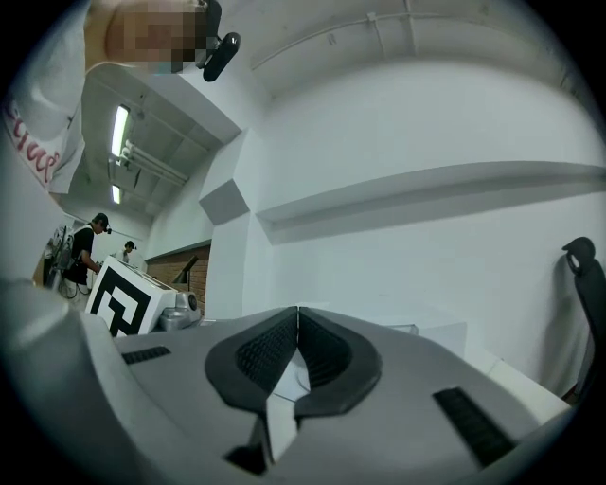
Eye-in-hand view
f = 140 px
The surface at (374, 126) lies at a distance from the surface at (370, 136) of about 0.087 m.
The real-world distance between the surface at (402, 259) and the surface at (197, 232) is approximately 1.629 m.
Given the surface at (244, 179) and the surface at (402, 259), the farther one from the lens is the surface at (244, 179).
Relative to the camera, the surface at (197, 232) sits at a depth of 1.227 m.
The estimated depth of the surface at (374, 126) from the camera is 0.571 m.
